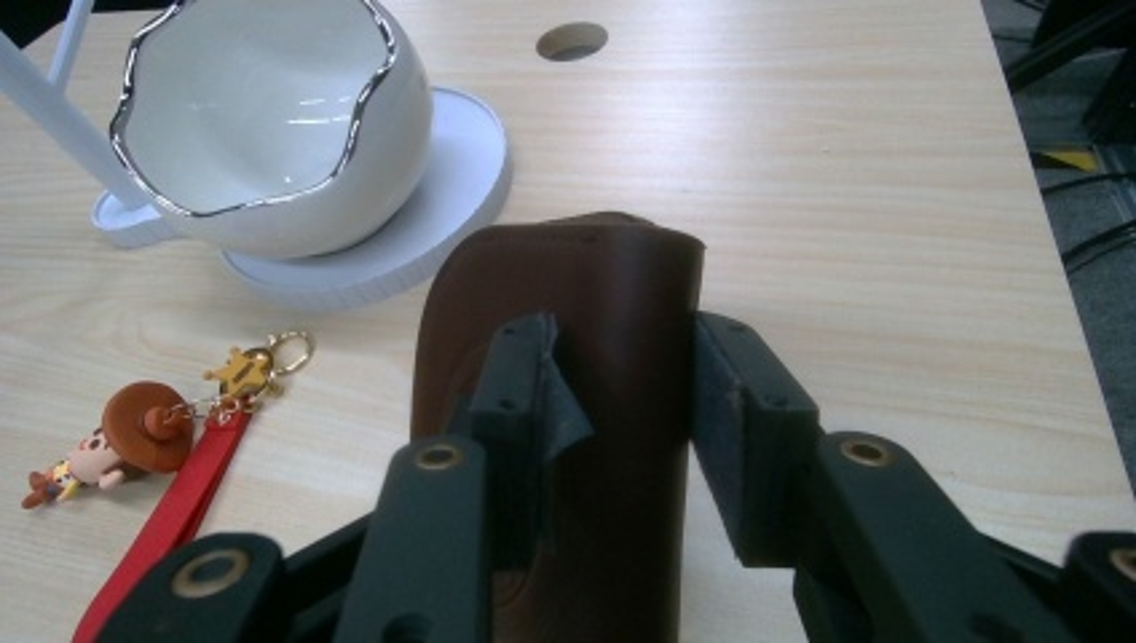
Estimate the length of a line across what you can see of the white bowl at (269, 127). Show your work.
Physical span: about 13.2 cm
Edges: (111, 128), (430, 128)
Span in the image = 430 - 111 = 319 px
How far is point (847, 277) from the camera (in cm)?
24.4
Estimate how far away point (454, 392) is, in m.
0.134
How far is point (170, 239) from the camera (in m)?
0.342
